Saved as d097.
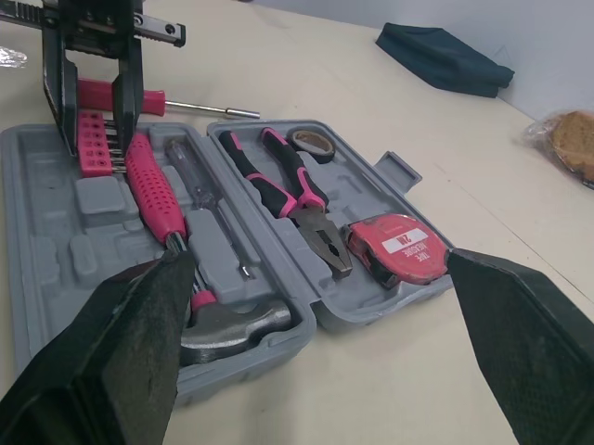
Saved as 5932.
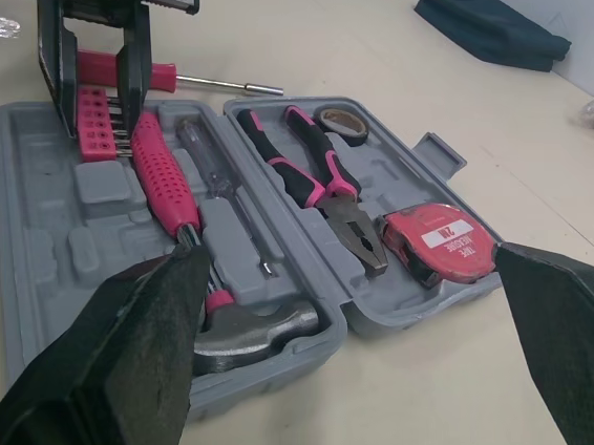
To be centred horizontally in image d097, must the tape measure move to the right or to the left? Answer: left
